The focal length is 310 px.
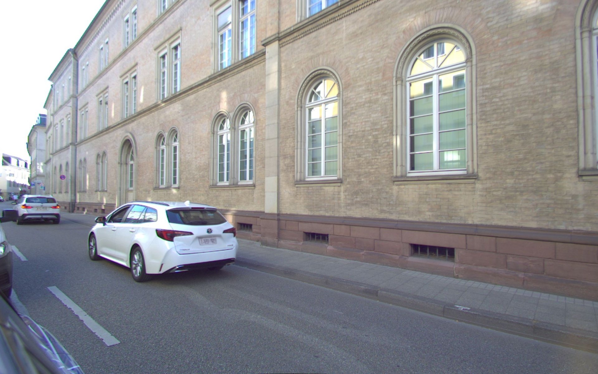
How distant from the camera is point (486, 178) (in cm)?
532

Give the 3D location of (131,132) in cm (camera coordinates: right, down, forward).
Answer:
(-949, -301, 1815)

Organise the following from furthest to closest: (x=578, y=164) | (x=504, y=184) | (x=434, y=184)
(x=434, y=184) → (x=504, y=184) → (x=578, y=164)

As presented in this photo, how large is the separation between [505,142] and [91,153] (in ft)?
89.4

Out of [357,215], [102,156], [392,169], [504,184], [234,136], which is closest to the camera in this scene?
[504,184]

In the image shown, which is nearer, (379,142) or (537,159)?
(537,159)

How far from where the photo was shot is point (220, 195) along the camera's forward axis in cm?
1156

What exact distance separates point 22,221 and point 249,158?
42.1 feet

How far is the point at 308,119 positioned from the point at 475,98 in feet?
13.6

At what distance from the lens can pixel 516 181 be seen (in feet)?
16.5

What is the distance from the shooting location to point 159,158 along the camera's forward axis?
623 inches

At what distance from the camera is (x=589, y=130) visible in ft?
14.6

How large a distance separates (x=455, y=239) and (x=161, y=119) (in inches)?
555

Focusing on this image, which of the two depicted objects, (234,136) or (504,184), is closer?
(504,184)

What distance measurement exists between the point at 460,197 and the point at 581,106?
2.07m

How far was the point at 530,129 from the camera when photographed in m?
4.91

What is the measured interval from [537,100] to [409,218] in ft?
9.18

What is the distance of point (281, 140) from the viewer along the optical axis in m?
8.83

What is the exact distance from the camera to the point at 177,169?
570 inches

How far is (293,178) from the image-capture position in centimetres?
847

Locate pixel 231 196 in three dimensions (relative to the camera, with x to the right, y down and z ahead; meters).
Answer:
(-2.25, 0.36, 11.03)

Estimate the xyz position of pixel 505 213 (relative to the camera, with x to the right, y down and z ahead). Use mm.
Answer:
(3488, 449, 5146)
